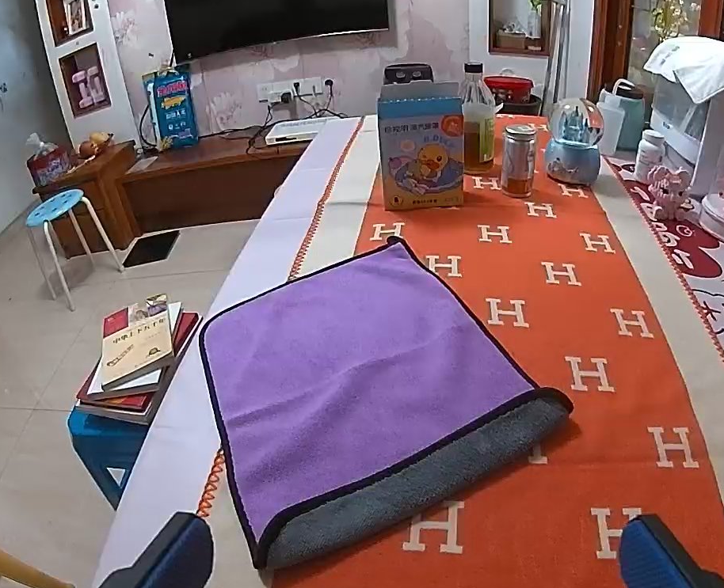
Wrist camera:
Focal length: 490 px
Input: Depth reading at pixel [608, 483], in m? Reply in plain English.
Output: That's 0.346 m.
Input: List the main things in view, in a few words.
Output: Purple cloth, duck box, bottle, can, snow globe, stools, books, TV
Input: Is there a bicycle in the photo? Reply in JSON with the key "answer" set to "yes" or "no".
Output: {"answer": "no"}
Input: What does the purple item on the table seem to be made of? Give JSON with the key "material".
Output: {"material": "soft fabric"}
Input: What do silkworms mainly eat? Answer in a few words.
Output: Mulberry leaves
